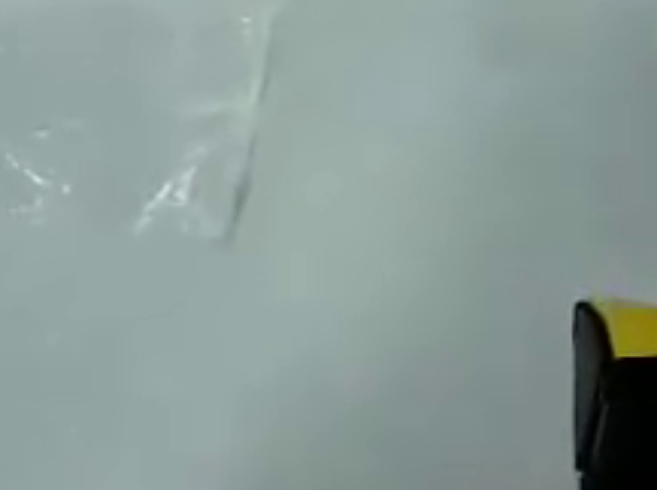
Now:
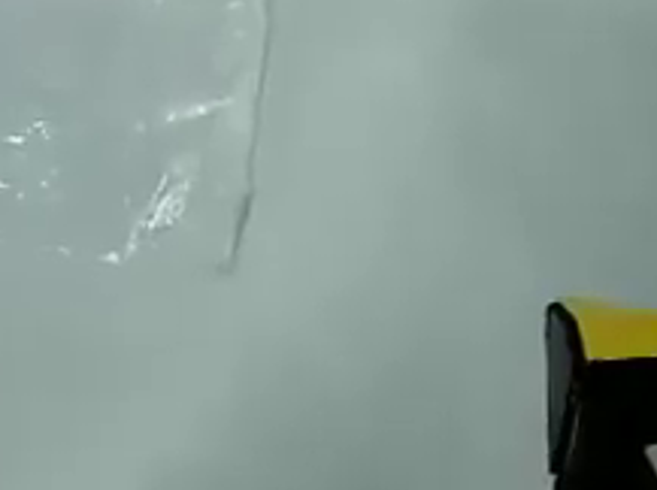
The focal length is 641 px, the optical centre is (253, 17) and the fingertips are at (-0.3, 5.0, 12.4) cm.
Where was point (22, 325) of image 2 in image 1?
[40, 312]
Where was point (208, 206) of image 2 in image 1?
[215, 200]
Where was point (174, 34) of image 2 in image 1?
[191, 45]
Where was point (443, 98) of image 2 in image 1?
[430, 105]
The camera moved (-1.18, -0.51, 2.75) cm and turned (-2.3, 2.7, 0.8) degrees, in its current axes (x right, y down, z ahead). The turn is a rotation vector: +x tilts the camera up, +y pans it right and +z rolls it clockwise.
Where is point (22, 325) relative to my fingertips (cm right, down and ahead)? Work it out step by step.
In image 1: (40, 312)
Lens distortion: too large to triangulate
Estimated depth ≈ 18.8 cm
Right of the camera ≈ -7.8 cm
Down from the camera ≈ 10.4 cm
From the fingertips = (right, down, depth) - fingertips = (-7.8, 10.4, 18.8) - (-0.3, 5.0, 12.4) = (-7.5, 5.4, 6.4) cm
Would the fingertips close on that exact spot? no
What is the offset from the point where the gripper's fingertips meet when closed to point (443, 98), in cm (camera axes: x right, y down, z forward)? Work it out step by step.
In image 1: (430, 105)
Lens distortion: small
Corrected for the turn = (430, 105) rotated by (2.3, -2.7, -0.8) degrees = (398, 76)
Shift in x = 398 - 443 = -45 px
Pixels from centre = 398 - 253 = 145 px
Depth = (focal length * move right - pixels from centre * move ahead) / shift = (641 * (-1.18) - 145 * 2.75) / (-45) = (-756.38 - 398.75) / (-45) = -1155.13 / (-45) = 25.7 cm
Right of the camera ≈ 7.9 cm
Down from the camera ≈ 3.4 cm
From the fingertips = (right, down, depth) - fingertips = (7.9, 3.4, 25.7) - (-0.3, 5.0, 12.4) = (8.2, -1.6, 13.3) cm
Would the fingertips close on that exact spot? no
